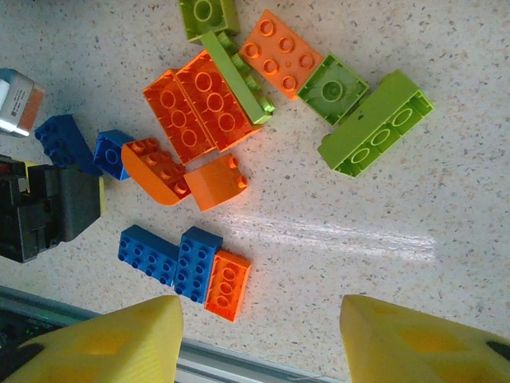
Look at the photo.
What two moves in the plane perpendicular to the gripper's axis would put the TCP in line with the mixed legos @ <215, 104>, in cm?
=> 3.1 cm left, 3.2 cm up.
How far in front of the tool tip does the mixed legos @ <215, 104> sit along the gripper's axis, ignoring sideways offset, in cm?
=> Roughly 15.7 cm.
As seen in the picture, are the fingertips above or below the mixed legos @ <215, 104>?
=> Below.
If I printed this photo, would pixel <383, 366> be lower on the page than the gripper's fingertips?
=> Yep.
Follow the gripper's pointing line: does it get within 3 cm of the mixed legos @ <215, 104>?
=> Nope.
